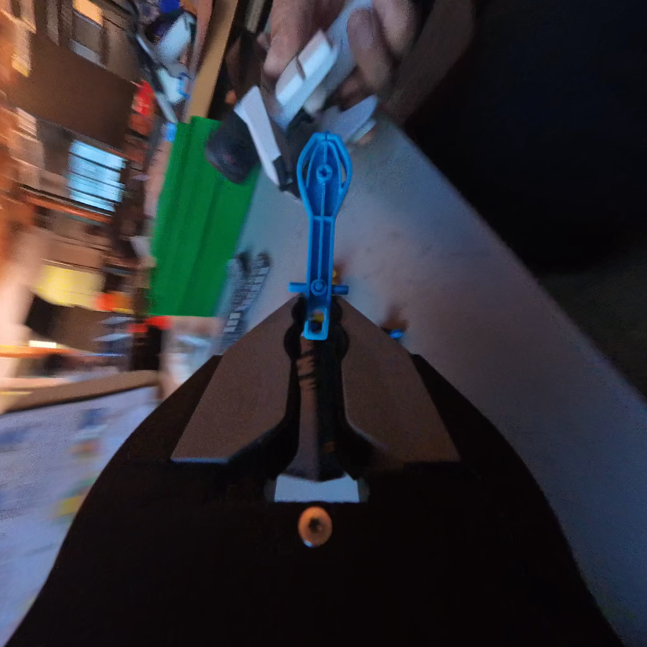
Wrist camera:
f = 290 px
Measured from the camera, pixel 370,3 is 16.7 cm away.
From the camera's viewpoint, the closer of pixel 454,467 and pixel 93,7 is pixel 454,467.
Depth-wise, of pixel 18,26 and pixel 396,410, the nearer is pixel 396,410.
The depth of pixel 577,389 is 11.1 cm.
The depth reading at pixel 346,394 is 8.0 cm.
